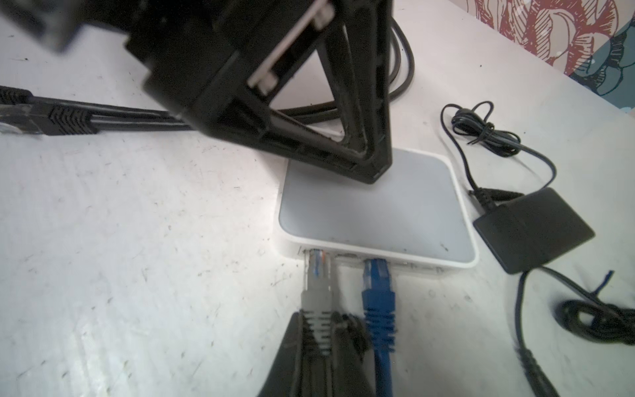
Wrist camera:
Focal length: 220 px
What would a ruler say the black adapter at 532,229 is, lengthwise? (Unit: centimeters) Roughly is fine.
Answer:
Estimated 5 centimeters.
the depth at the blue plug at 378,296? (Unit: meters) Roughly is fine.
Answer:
Roughly 0.10 meters.
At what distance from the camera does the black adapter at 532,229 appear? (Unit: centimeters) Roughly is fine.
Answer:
The depth is 12 centimeters.
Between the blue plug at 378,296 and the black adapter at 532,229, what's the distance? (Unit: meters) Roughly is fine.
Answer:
About 0.10 meters.
